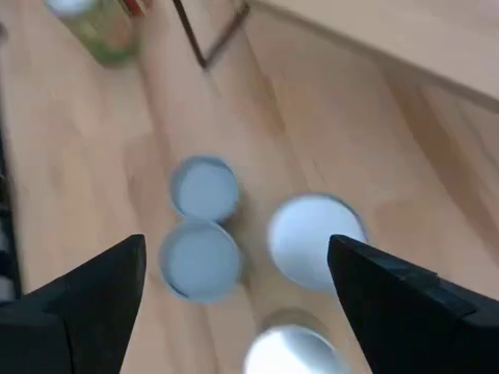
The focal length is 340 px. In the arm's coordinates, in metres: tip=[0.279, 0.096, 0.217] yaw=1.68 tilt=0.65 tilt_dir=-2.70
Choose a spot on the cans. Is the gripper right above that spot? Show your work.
Cans: at (201, 260)
Going straight down, the gripper lands at: (272, 261)
Offset right in the image ≈ -0.056 m
Offset up in the image ≈ 0.002 m
Image right, in the arm's axes = (cos(yaw), sin(yaw)) = (cos(1.68), sin(1.68)) = (-0.109, 0.994)
Image up, in the arm's axes = (-sin(yaw), cos(yaw)) = (-0.994, -0.109)
Move = offset right * image right + offset up * image up = -0.056 * (-0.109, 0.994) + 0.002 * (-0.994, -0.109) = (0.004, -0.056) m
New position = tip + move = (0.279, 0.096) + (0.004, -0.056) = (0.283, 0.040) m
Length of the move = sqrt(0.004^2 + (-0.056)^2) = 0.056 m
Lined up (within 0.02 m)? 0.056 >= 0.02, so no
